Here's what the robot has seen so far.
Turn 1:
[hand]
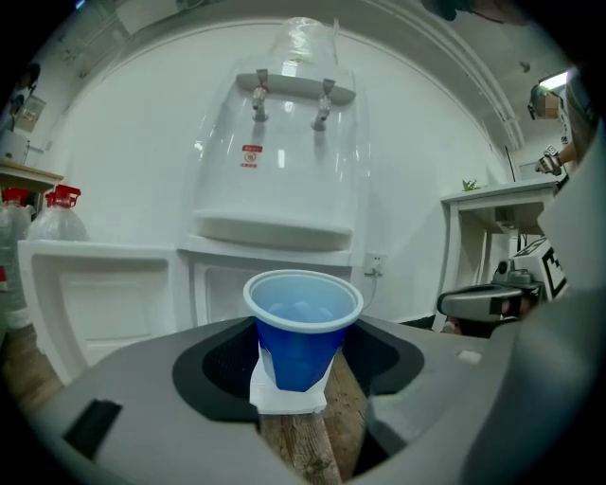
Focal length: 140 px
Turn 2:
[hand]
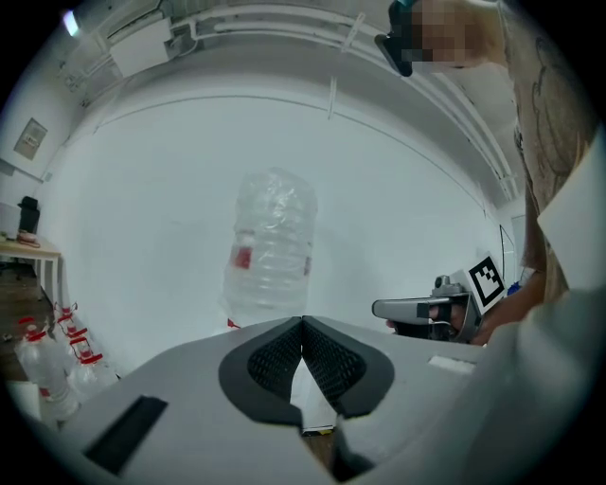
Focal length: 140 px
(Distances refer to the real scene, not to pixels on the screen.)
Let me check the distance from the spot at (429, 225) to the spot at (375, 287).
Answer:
Approximately 25.3 inches
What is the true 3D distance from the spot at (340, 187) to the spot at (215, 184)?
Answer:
Approximately 24.7 inches
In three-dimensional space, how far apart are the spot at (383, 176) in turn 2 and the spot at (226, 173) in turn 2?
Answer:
Approximately 35.6 inches
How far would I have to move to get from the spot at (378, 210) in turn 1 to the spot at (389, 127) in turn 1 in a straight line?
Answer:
Approximately 18.2 inches
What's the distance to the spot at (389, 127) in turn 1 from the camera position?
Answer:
Approximately 20.8 inches
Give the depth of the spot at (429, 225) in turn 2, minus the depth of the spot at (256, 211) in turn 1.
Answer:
23.2 inches
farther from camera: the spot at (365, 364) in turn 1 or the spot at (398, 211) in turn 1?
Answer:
The spot at (398, 211) in turn 1
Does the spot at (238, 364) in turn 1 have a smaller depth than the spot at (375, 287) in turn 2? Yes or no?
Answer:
Yes
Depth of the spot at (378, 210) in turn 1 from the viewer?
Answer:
Approximately 20.9 inches
